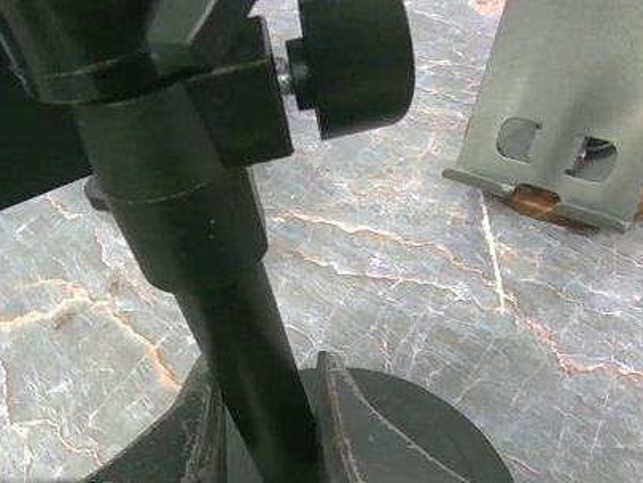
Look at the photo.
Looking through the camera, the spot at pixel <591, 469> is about 188 millimeters away.
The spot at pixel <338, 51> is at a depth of 81 millimeters.
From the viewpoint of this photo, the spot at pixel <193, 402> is 107 millimeters away.
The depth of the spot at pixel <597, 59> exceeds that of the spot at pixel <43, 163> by 122 millimeters.
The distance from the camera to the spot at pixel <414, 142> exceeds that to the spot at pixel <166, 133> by 216 millimeters.
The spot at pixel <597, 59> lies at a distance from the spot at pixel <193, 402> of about 190 millimeters.
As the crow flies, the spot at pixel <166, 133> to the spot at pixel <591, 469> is 172 millimeters.
